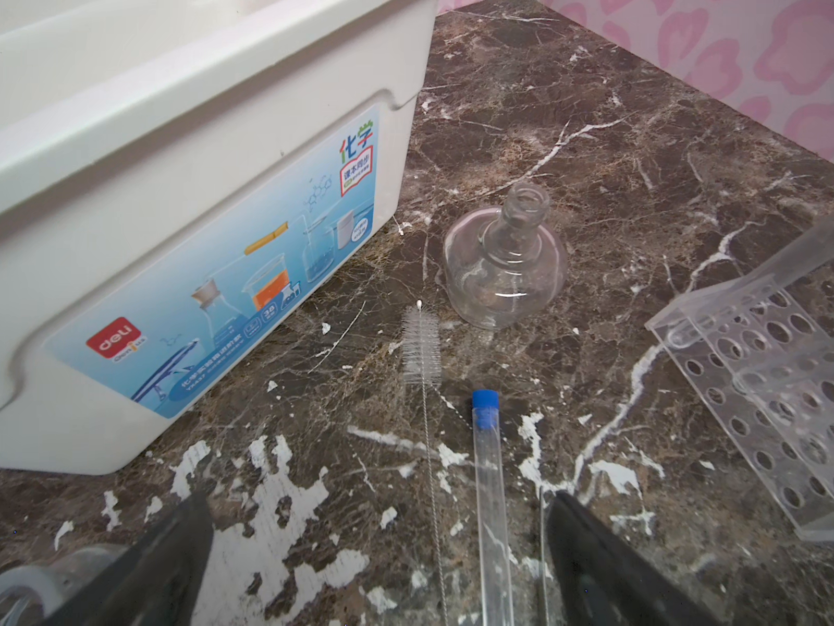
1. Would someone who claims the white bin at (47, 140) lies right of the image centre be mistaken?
yes
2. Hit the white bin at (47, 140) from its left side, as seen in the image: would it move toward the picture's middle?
yes
